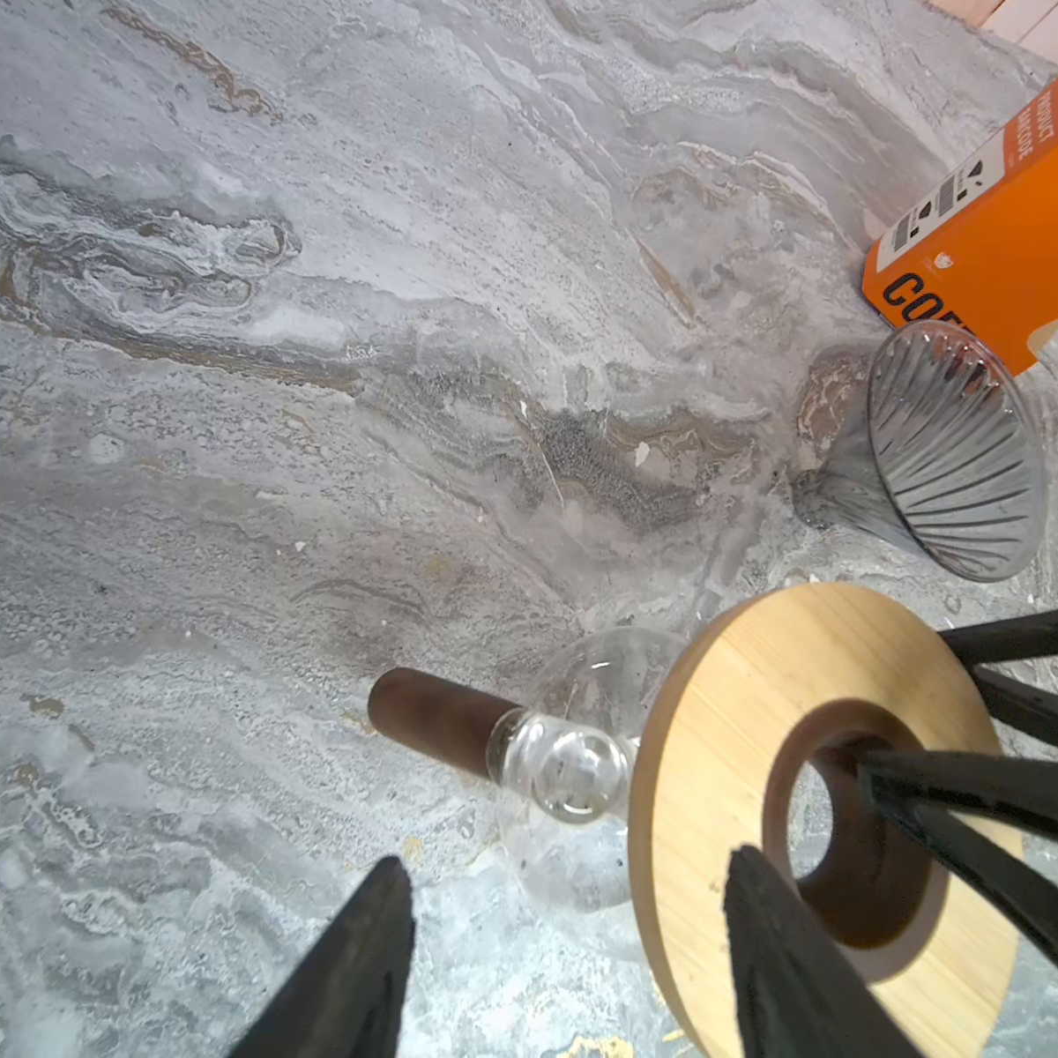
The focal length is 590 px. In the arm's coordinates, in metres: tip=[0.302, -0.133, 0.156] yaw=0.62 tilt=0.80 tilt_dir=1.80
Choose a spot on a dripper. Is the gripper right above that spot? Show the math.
Dripper: at (956, 448)
Spot straight below the gripper: (422, 786)
Offset right in the picture ≈ 0.242 m
Offset up in the picture ≈ 0.142 m
Picture right, in the arm's axes = (cos(yaw), sin(yaw)) = (cos(0.62), sin(0.62)) = (0.814, 0.581)
Picture up, in the arm's axes = (-sin(yaw), cos(yaw)) = (-0.581, 0.814)
Move = offset right × picture right + offset up × picture up = 0.242 × (0.814, 0.581) + 0.142 × (-0.581, 0.814) = (0.114, 0.256) m
Target = tip + move = (0.302, -0.133) + (0.114, 0.256) = (0.416, 0.123) m
Distance to move = √(0.114² + 0.256²) = 0.280 m
Lined up (within 0.02 m)? 0.280 ≥ 0.02, so no
